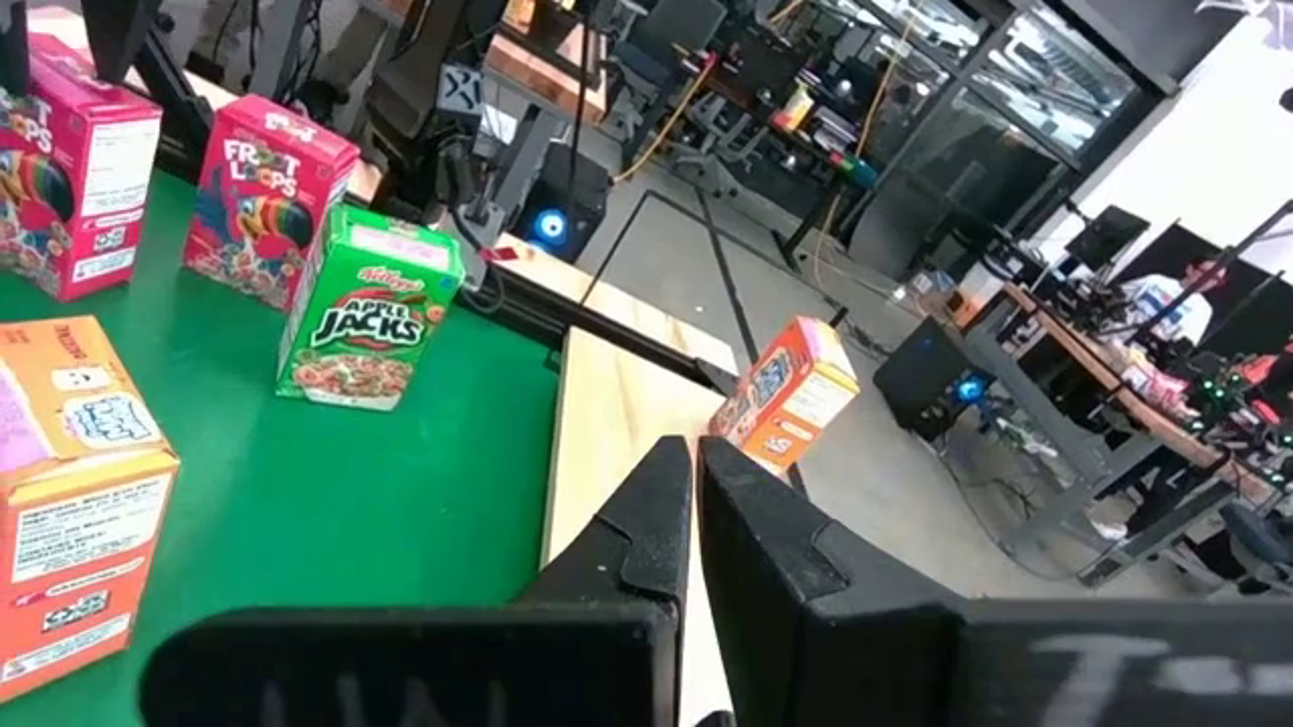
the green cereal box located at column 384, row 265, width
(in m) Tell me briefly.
Approximately 0.074 m.

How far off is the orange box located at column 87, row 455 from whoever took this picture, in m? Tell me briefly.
Around 0.190 m.

